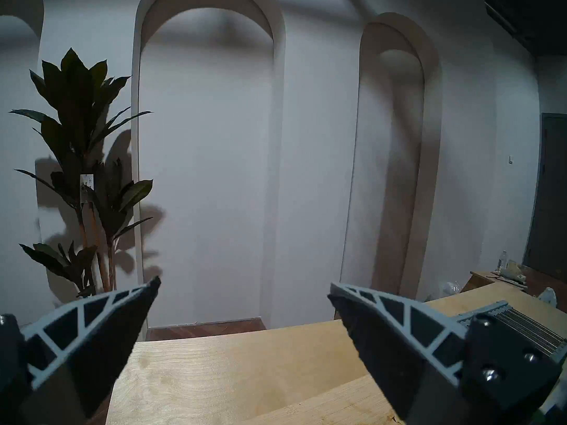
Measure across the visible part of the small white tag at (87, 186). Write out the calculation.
Real size ≈ 12.4 cm
Edges: (87, 174), (87, 202)
Size in pixels = 202 - 174 = 28 px
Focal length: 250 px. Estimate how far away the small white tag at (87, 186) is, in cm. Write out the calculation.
Distance = focal length · real size / size in pixels = 250 · 12.4 / 28 = 110.7 cm
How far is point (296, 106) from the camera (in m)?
1.417
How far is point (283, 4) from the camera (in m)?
1.283
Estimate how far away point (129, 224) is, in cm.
132.4
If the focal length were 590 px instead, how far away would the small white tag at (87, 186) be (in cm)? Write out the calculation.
Distance = focal length · real size / size in pixels = 590 · 12.4 / 28 = 261.3 cm
